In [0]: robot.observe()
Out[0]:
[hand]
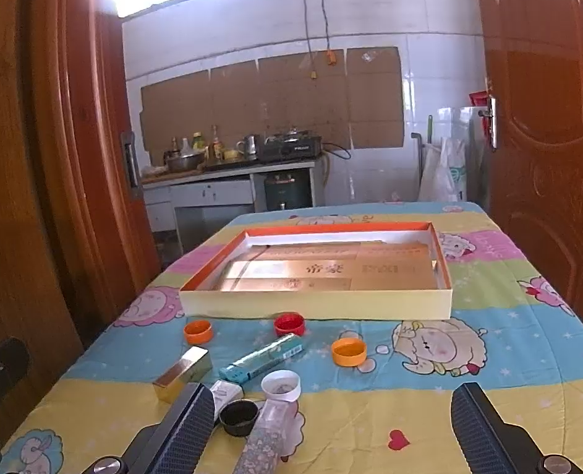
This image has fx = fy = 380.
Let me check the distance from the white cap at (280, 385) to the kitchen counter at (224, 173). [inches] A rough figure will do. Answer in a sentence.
Between the white cap at (280, 385) and the kitchen counter at (224, 173), the distance is 71 in.
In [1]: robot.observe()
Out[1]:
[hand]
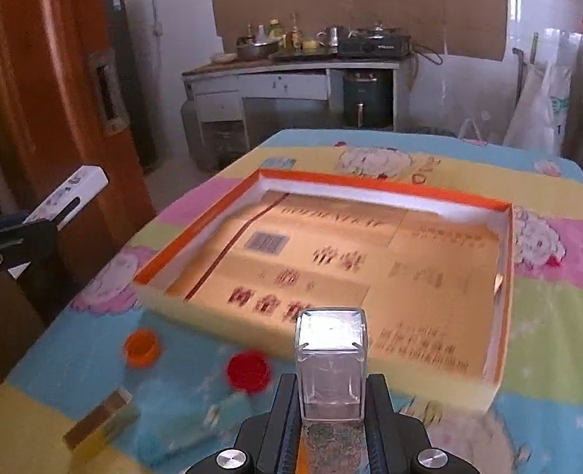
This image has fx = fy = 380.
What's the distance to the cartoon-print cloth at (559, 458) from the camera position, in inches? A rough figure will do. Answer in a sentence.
The estimated depth of the cartoon-print cloth at (559, 458) from the camera is 6 in.
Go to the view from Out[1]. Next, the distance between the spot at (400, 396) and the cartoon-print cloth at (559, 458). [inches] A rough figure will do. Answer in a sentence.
As the crow flies, the spot at (400, 396) to the cartoon-print cloth at (559, 458) is 4 in.
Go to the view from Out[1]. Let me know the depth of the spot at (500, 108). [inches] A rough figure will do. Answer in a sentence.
From the lens, the spot at (500, 108) is about 71 in away.
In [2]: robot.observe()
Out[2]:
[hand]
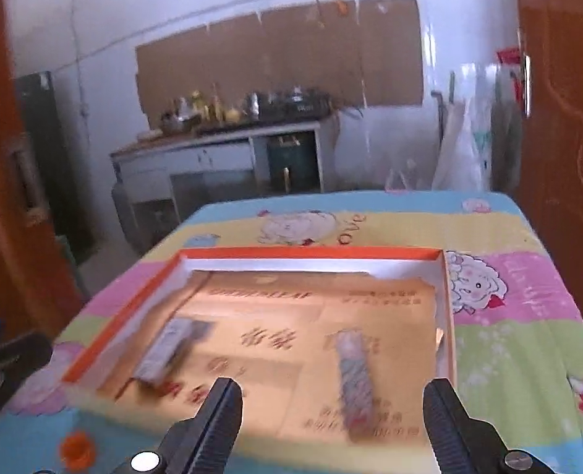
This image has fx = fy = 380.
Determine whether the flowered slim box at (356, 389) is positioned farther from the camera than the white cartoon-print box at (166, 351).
no
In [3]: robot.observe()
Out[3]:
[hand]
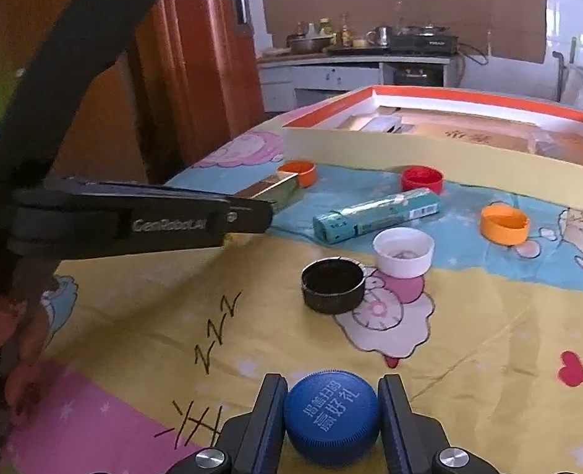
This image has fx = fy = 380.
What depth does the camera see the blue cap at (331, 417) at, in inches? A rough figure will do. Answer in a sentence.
The blue cap at (331, 417) is at a depth of 4 in.
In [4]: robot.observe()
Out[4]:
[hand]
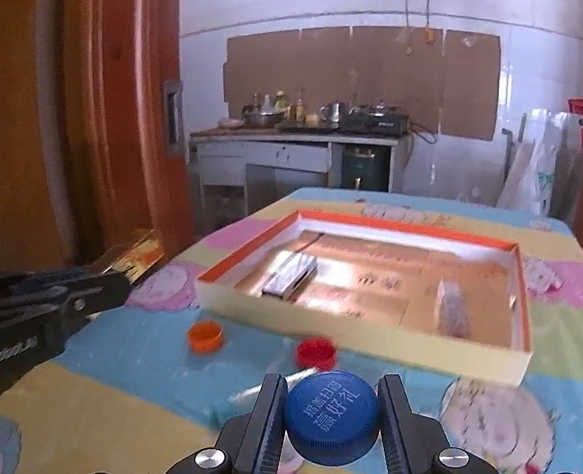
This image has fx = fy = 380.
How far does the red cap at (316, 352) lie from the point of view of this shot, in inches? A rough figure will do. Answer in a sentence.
The camera sees the red cap at (316, 352) at a depth of 11 in.
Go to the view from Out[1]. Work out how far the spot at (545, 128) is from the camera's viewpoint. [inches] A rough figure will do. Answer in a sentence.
Relative to the camera, the spot at (545, 128) sits at a depth of 47 in.
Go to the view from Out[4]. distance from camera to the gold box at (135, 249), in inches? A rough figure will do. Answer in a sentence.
Seen from the camera, the gold box at (135, 249) lies at a depth of 8 in.
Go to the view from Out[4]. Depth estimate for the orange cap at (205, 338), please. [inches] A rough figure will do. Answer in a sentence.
The orange cap at (205, 338) lies at roughly 12 in from the camera.
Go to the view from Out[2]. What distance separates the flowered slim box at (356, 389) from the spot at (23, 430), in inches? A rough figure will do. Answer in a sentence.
The Euclidean distance from the flowered slim box at (356, 389) to the spot at (23, 430) measures 12 in.
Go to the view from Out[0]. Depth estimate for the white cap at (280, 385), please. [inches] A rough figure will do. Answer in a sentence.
Along the camera's viewing axis, the white cap at (280, 385) is 11 in out.
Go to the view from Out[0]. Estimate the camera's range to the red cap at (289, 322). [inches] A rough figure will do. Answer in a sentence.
Along the camera's viewing axis, the red cap at (289, 322) is 15 in out.
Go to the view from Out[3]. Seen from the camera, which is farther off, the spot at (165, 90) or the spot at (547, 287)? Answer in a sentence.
As for the spot at (165, 90) and the spot at (547, 287), the farther away is the spot at (165, 90).
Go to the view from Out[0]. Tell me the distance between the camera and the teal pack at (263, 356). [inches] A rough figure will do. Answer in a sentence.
The camera sees the teal pack at (263, 356) at a depth of 13 in.
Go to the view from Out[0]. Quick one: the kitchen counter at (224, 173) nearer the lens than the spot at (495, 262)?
no
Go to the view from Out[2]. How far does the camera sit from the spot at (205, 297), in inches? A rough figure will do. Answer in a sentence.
From where the picture was taken, the spot at (205, 297) is about 15 in away.
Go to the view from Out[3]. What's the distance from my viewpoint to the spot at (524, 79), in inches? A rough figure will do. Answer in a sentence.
The spot at (524, 79) is at a depth of 69 in.
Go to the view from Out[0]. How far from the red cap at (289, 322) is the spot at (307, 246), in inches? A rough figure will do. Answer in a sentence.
The actual distance between the spot at (307, 246) and the red cap at (289, 322) is close to 9 in.
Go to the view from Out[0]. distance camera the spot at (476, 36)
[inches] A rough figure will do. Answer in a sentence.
In camera coordinates, the spot at (476, 36) has a depth of 78 in.
